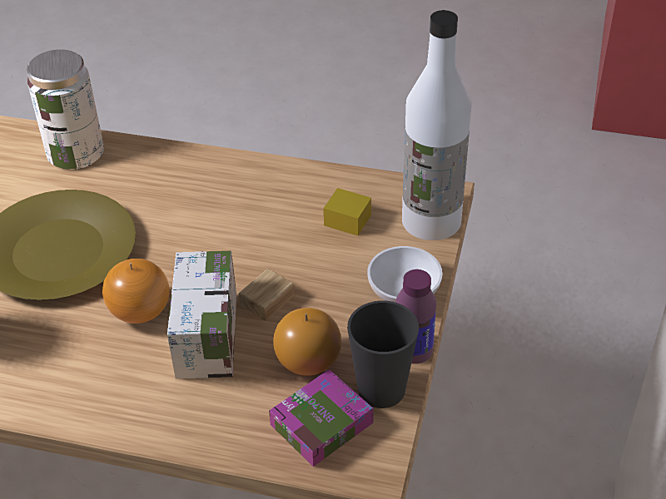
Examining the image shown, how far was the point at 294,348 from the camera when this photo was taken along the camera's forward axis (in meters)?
1.18

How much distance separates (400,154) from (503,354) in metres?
0.61

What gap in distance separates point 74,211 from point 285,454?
0.47m

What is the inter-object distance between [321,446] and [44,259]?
1.503ft

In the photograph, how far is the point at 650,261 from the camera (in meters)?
2.21

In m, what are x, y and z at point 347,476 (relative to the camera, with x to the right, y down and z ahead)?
(0.015, 0.235, 1.127)

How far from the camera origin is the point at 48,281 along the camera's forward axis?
1330 mm

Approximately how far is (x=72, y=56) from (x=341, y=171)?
0.38 meters

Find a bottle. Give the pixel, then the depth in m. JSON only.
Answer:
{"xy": [436, 139], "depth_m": 1.262}

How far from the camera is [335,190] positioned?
55.15 inches

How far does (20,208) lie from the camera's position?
1409 millimetres

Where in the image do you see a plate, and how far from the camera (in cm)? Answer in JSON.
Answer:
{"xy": [62, 243], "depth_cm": 137.8}

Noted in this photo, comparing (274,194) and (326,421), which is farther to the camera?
(274,194)

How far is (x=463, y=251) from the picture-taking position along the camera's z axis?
88.15 inches

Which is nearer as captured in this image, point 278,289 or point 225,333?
point 225,333

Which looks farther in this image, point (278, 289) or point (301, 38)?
point (301, 38)

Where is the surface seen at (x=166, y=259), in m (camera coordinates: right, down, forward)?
(-0.207, 0.012, 1.360)

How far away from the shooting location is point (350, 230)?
1383 mm

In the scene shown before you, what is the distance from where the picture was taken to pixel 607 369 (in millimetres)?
2012
